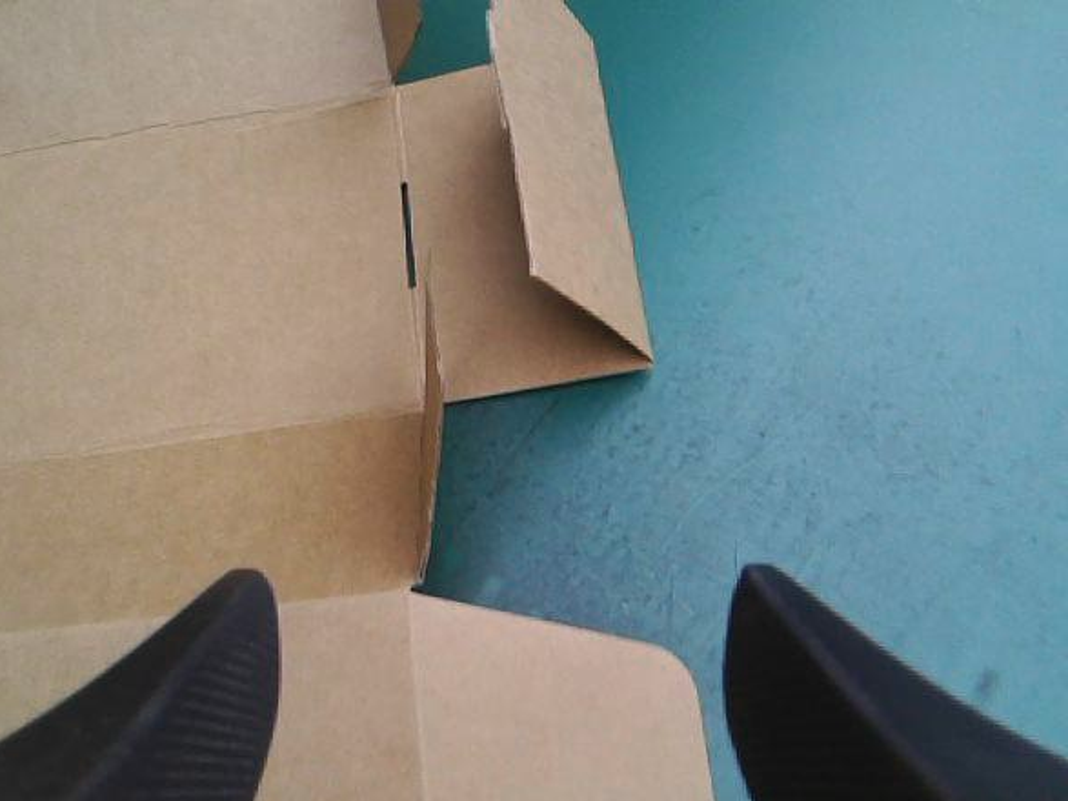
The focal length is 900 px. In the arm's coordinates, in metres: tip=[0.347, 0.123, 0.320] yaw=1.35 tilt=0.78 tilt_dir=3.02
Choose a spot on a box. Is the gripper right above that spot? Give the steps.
Box: pixel (201, 246)
Going straight down, the gripper lands at: (537, 733)
Gap right in the image ≈ -0.167 m
Gap up in the image ≈ 0.227 m
Image right, in the arm's axes = (cos(yaw), sin(yaw)) = (cos(1.35), sin(1.35)) = (0.219, 0.976)
Image up, in the arm's axes = (-sin(yaw), cos(yaw)) = (-0.976, 0.219)
Move = gap right * image right + gap up * image up = -0.167 * (0.219, 0.976) + 0.227 * (-0.976, 0.219) = (-0.258, -0.113) m
New position = tip + move = (0.347, 0.123) + (-0.258, -0.113) = (0.089, 0.010) m
Distance to move = sqrt((-0.258)^2 + (-0.113)^2) = 0.282 m
Lined up (within 0.02 m)? 0.282 >= 0.02, so no
